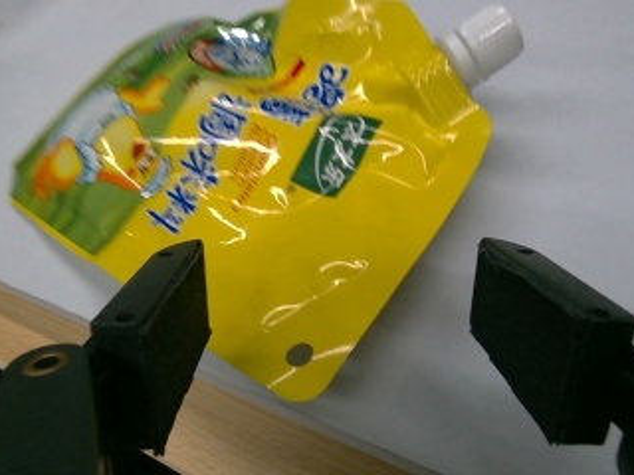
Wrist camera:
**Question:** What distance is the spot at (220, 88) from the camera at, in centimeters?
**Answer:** 17.2 cm

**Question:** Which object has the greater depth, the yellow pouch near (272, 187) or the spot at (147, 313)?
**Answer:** the yellow pouch near (272, 187)

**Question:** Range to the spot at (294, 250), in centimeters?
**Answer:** 14.2 cm

